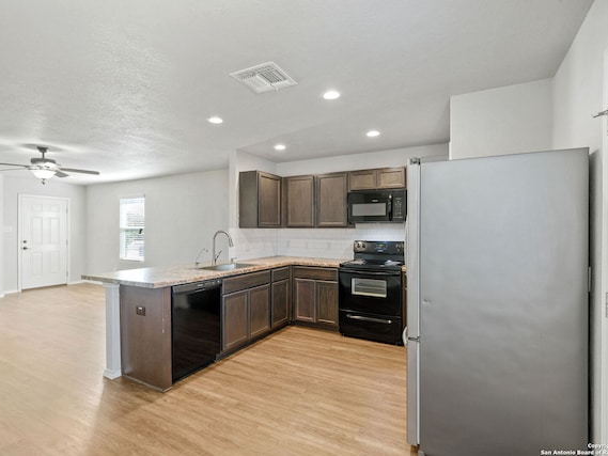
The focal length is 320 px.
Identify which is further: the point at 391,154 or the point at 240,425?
the point at 391,154

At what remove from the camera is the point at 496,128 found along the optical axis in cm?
267

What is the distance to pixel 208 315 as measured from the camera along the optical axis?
3.13 meters

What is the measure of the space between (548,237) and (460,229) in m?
0.40

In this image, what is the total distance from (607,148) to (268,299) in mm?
3425

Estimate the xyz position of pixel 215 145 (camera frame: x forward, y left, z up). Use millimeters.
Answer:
(4282, 1217, 1124)

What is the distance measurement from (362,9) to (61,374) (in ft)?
12.6

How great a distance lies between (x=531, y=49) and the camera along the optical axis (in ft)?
6.85

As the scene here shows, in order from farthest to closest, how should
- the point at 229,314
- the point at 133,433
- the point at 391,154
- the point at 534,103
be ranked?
the point at 391,154, the point at 229,314, the point at 534,103, the point at 133,433

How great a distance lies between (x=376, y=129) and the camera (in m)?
3.69

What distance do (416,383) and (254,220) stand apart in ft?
10.2

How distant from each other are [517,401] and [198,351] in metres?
2.52

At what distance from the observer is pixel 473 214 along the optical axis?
1794mm

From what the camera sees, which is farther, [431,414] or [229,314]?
[229,314]

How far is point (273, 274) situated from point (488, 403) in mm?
2819

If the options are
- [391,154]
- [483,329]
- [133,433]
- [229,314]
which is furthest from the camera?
[391,154]

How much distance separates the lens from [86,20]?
165cm

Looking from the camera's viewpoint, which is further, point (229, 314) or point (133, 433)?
point (229, 314)

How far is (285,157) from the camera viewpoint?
198 inches

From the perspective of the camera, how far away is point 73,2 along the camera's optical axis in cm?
152

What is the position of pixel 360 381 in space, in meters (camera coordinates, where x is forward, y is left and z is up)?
(2.90, -0.51, -1.39)

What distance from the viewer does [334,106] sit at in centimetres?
297

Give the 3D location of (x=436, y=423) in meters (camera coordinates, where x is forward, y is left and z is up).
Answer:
(1.85, -0.75, -1.12)
